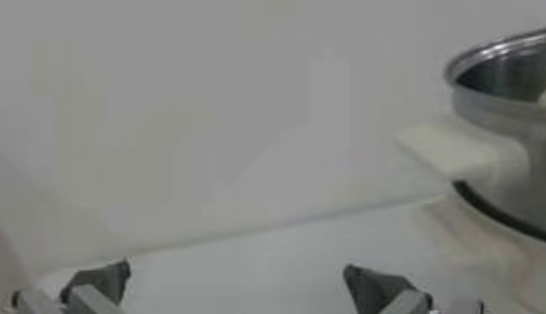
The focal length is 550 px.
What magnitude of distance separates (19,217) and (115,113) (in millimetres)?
186

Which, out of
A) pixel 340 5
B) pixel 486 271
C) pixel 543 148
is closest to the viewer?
pixel 543 148

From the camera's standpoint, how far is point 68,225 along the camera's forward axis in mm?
677

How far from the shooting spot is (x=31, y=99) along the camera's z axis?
0.62 meters

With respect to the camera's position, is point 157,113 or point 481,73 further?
point 157,113

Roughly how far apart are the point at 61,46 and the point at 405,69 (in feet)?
1.30

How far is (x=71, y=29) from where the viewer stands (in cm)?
60.0

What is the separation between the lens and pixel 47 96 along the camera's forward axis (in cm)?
62.2

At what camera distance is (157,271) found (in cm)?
63.4

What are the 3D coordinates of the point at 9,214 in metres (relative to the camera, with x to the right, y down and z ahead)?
(-0.331, 0.072, 0.665)

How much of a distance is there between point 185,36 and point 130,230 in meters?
0.25

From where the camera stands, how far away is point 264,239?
26.29 inches

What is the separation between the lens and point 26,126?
0.63 metres

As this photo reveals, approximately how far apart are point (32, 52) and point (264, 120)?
0.28 metres

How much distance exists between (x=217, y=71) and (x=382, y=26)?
0.19m

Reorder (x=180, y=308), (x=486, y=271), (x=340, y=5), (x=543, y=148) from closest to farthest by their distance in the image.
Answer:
(x=543, y=148)
(x=486, y=271)
(x=180, y=308)
(x=340, y=5)

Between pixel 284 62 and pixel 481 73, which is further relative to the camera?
pixel 284 62

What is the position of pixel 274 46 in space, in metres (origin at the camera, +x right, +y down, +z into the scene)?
(0.000, -0.126, 0.628)

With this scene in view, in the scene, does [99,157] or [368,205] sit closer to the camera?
[99,157]

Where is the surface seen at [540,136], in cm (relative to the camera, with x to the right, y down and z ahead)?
(13.2, -1.0, 29.0)

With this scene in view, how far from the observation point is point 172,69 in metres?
0.62

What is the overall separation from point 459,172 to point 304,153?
37.1 cm

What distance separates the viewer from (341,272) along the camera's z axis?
575 millimetres
